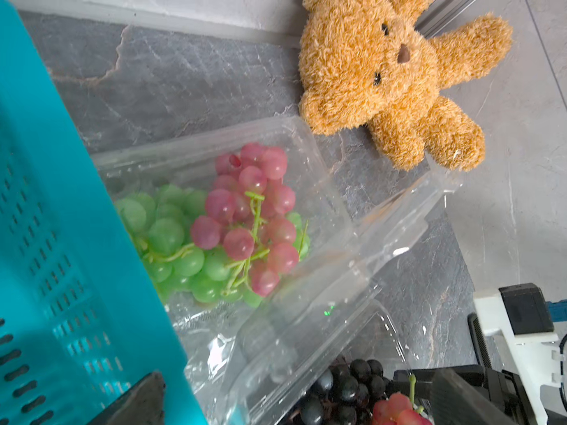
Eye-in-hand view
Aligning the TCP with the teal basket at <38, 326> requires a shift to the left.
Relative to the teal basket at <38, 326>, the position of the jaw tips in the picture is lower.
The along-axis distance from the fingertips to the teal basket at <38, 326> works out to 5.3 cm.
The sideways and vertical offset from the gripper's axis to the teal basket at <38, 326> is 14.4 cm left and 2.3 cm down.
